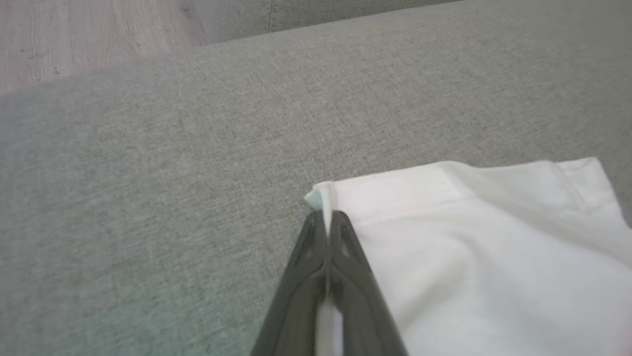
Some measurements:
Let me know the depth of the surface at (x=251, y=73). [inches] ~5.9 inches
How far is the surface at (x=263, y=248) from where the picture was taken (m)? ~0.102 metres
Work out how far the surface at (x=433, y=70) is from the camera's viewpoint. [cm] ~15.8 centimetres
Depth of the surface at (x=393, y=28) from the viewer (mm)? ~178 millimetres
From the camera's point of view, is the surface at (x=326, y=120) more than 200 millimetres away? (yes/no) no
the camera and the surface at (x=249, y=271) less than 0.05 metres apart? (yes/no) no
